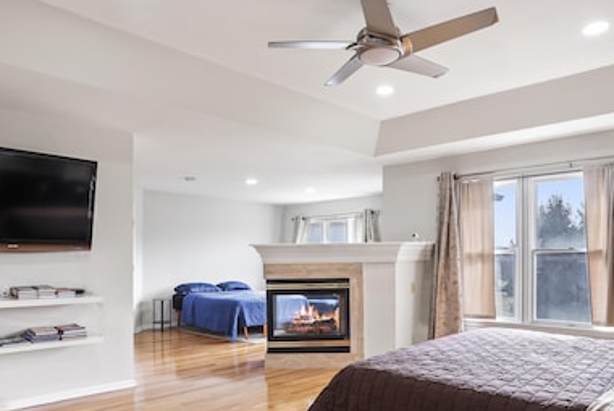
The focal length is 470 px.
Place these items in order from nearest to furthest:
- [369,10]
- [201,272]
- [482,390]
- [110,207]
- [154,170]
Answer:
[482,390] → [369,10] → [110,207] → [154,170] → [201,272]

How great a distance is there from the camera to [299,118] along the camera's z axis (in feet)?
14.8

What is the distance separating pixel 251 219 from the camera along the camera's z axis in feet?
31.1

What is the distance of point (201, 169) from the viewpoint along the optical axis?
20.6ft

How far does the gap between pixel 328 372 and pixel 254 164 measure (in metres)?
2.67

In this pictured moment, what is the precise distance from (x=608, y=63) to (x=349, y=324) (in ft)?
11.2

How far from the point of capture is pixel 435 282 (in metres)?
5.32

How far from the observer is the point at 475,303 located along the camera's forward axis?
511 centimetres

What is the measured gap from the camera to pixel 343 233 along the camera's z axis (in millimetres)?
8885

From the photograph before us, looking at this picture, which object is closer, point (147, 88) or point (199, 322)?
point (147, 88)

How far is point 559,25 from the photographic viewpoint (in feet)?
10.2

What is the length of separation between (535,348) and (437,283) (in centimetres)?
255

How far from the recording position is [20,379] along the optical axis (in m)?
3.65

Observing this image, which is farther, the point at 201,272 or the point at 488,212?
the point at 201,272

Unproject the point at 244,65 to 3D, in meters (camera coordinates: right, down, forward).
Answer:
(-0.47, -1.03, 3.69)

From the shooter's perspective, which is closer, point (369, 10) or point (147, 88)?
point (369, 10)

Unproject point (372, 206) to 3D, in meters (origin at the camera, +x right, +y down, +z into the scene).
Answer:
(1.16, 0.04, 8.44)

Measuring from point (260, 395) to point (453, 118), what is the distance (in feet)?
10.4

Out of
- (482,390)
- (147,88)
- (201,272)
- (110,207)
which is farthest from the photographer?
(201,272)

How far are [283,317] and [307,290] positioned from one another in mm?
420

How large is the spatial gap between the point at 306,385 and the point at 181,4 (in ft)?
10.8

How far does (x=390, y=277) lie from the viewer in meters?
5.18

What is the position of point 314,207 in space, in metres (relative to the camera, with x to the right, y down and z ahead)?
(0.14, 0.08, 9.43)
